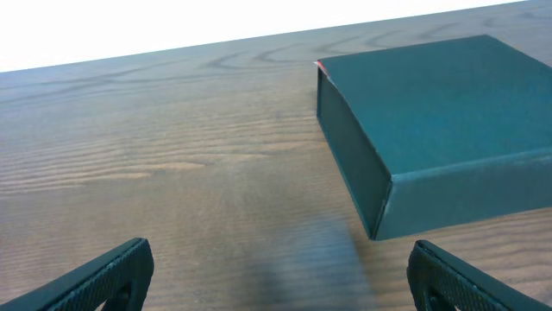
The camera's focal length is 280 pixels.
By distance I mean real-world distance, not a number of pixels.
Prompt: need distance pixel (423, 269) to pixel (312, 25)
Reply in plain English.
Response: In the real scene, pixel (423, 269) and pixel (312, 25) are separated by 59.6 cm, point to point.

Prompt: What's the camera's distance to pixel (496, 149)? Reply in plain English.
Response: Pixel (496, 149) sits 19.5 cm from the camera.

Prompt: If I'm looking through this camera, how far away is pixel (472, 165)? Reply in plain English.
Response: Pixel (472, 165) appears at a camera distance of 18.7 cm.

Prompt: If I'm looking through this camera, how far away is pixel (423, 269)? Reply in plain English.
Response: The distance between the lens and pixel (423, 269) is 8.6 cm.

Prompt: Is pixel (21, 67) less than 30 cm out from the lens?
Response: no

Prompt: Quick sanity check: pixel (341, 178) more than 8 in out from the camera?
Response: yes

